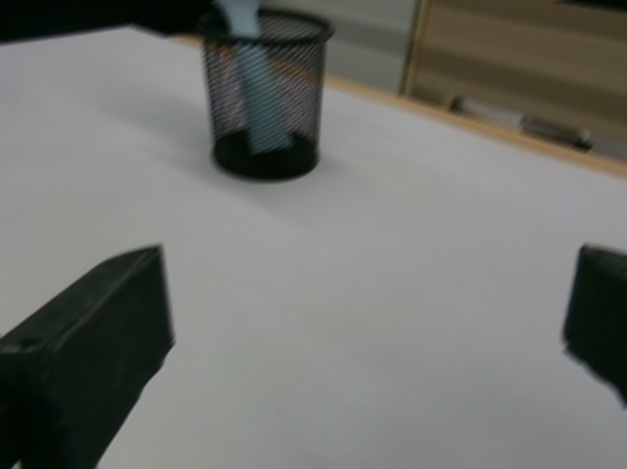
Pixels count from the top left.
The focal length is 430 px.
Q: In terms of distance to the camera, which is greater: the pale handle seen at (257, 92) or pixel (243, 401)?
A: The pale handle seen at (257, 92).
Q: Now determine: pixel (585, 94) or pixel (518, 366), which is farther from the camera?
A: Pixel (585, 94).
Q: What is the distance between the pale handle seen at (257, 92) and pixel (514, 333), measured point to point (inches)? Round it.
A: 8 in.
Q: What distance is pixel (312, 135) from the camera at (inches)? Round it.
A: 12 in.
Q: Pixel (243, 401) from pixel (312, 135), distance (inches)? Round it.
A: 8 in.
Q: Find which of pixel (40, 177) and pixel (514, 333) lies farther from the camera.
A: Pixel (40, 177).
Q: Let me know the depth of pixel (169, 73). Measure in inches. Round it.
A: 19 in.
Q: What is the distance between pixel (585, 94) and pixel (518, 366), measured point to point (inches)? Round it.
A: 52 in.
